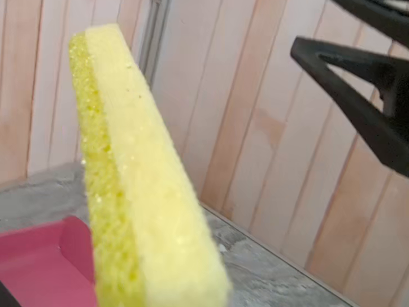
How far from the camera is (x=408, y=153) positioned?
0.668 ft

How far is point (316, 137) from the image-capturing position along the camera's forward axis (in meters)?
0.703

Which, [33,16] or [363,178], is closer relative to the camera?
[33,16]

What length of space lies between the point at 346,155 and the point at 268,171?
14.3cm

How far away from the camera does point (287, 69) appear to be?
27.52 inches

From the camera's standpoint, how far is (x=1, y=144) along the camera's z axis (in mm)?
616

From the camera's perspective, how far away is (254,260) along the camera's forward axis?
2.188ft

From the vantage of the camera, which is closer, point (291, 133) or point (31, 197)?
point (31, 197)

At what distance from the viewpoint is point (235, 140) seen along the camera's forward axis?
78.3 centimetres

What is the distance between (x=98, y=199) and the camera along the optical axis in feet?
0.296

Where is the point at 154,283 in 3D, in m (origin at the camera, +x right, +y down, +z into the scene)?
(-0.010, 0.022, 0.073)

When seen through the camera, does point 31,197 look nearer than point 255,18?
Yes

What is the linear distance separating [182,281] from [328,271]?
2.385 ft

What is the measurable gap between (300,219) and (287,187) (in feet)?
0.193

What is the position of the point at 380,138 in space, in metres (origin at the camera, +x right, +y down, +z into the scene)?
(0.087, -0.009, 0.208)

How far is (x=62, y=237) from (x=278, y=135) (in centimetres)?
46.2

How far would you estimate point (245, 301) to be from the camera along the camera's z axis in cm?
58.3

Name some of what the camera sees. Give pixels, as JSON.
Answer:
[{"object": "tilted yellow sponge", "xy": [147, 204]}]
